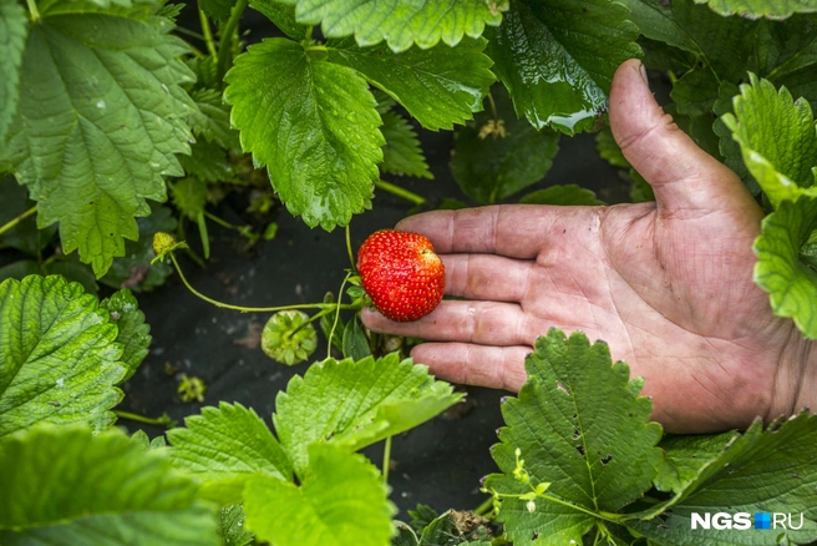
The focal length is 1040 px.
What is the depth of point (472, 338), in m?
0.465
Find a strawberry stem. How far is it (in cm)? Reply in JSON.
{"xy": [250, 309], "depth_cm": 45.0}
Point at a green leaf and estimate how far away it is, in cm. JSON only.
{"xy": [308, 129], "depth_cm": 41.3}
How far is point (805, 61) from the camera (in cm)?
42.7
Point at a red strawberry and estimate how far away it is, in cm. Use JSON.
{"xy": [401, 274], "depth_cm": 43.0}
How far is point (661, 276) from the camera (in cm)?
42.4
